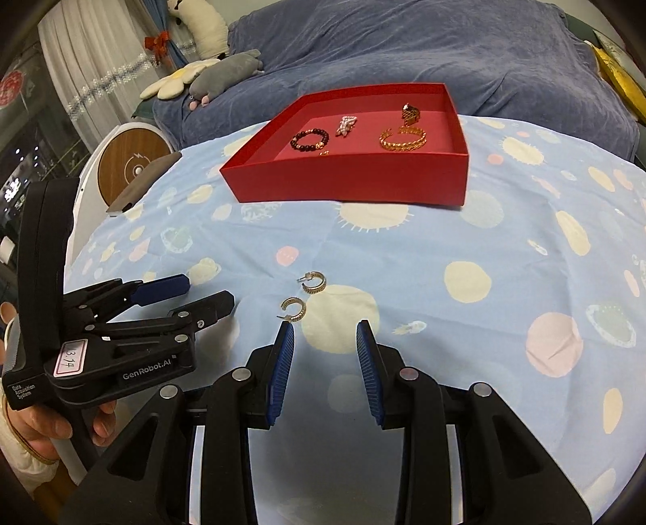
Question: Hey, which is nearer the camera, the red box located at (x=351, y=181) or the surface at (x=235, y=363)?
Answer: surface at (x=235, y=363)

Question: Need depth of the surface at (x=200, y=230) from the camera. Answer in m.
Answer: 0.261

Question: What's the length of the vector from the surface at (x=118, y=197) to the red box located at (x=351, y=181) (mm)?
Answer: 617

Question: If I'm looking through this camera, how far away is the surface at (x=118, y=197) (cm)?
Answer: 46.0

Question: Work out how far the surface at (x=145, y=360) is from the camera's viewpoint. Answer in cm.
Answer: 8.5

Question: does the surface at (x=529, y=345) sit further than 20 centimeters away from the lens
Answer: no

